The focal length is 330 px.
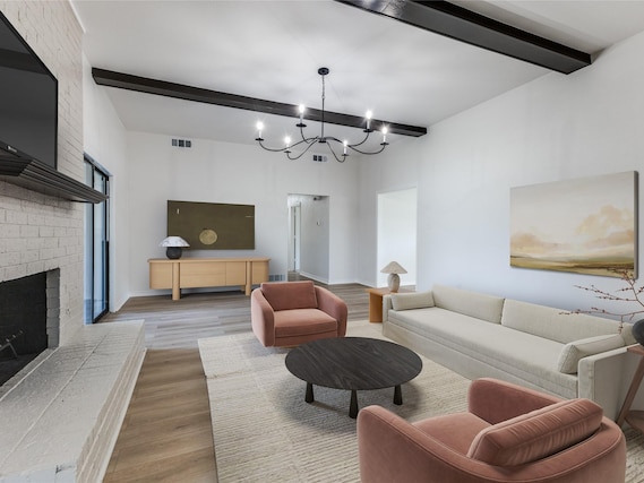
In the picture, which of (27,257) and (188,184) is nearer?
(27,257)

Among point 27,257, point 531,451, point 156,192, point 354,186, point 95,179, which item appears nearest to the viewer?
point 531,451

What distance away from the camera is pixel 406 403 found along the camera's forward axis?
2519 mm

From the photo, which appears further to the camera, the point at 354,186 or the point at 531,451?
the point at 354,186

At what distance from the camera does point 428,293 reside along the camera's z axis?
14.0 ft

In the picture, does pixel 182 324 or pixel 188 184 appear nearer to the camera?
pixel 182 324

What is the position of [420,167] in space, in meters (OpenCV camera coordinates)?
(1.86, -1.39, 6.21)

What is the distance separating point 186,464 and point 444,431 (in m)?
1.45

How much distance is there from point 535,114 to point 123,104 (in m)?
5.88

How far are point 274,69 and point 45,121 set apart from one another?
7.96ft

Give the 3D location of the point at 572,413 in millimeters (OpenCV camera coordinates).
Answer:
(857, 590, 1133)

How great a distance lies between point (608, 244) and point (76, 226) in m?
5.25

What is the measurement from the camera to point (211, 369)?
3098 mm

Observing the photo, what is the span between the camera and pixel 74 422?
5.26 feet

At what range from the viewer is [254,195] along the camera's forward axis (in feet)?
24.6

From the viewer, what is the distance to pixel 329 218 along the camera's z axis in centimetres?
828

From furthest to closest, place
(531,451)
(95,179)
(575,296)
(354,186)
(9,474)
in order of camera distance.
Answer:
(354,186) > (95,179) > (575,296) > (9,474) > (531,451)

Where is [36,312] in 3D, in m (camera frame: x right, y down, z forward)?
(-2.13, 0.53, 2.41)

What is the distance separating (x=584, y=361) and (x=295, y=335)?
237 cm

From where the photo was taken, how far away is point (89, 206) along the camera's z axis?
4259 mm

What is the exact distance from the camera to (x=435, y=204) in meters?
5.80

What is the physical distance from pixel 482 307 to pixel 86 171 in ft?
16.5

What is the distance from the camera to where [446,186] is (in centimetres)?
554
